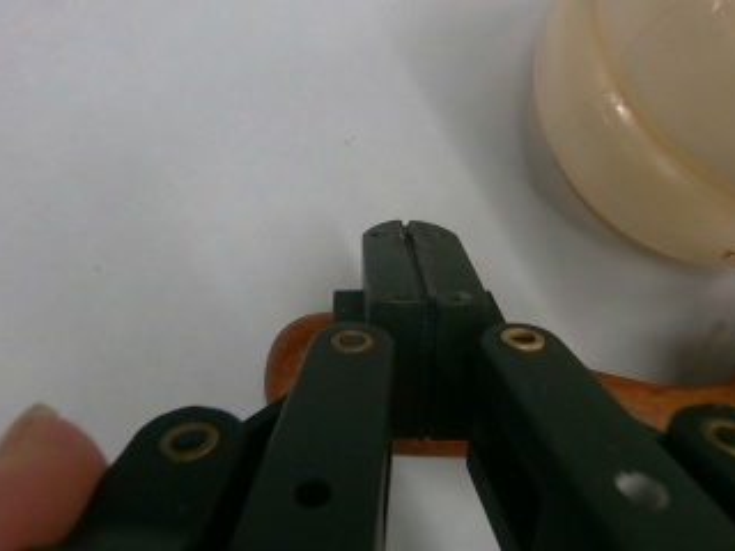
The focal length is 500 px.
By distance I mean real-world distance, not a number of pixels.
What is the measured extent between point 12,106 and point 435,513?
14.9 cm

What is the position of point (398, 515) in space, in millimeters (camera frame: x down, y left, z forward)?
(57, -7, 118)

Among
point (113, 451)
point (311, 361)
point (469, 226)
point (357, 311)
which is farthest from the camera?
point (469, 226)

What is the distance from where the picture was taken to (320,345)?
72mm

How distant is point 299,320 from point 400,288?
0.152ft

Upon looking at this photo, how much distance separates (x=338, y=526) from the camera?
0.045 m

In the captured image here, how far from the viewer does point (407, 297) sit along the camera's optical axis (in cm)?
8.1

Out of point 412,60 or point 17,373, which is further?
point 412,60

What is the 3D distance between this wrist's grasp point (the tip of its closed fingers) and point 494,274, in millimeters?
35

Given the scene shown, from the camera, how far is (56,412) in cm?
10.9

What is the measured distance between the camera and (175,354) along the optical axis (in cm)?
12.0

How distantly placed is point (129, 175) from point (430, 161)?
0.081 m

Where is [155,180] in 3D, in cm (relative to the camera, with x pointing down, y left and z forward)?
(-2.5, 5.5, 13.0)

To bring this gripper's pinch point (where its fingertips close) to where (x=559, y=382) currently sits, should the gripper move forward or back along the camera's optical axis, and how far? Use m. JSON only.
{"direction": "back", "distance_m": 0.049}

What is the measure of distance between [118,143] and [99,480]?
10.3cm

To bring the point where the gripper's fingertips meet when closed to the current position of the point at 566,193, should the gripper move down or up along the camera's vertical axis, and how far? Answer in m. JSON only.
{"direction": "up", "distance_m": 0.030}

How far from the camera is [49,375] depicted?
0.378 ft

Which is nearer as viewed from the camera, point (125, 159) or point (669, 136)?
point (669, 136)

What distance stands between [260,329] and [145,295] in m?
0.029

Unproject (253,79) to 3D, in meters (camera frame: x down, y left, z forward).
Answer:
(-0.055, 0.032, 0.140)

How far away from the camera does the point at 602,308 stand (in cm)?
13.8

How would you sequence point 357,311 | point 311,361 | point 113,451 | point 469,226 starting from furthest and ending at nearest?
point 469,226
point 113,451
point 357,311
point 311,361

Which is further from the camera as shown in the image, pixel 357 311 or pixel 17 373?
pixel 17 373

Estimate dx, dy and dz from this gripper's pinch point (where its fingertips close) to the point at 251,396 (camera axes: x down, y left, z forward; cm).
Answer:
(2.2, 3.7, 0.8)

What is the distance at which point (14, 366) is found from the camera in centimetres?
11.5

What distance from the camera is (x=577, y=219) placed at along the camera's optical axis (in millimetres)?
144

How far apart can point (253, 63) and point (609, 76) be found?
0.094 m
